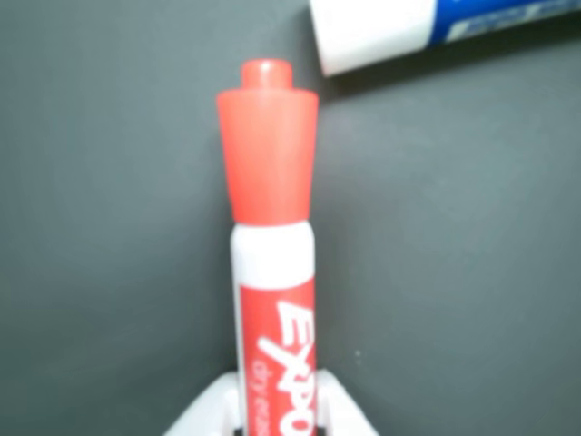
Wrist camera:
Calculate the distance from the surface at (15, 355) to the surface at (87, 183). 72 millimetres
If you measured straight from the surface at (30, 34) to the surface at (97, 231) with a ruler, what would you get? 54 millimetres
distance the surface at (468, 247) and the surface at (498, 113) 31 millimetres
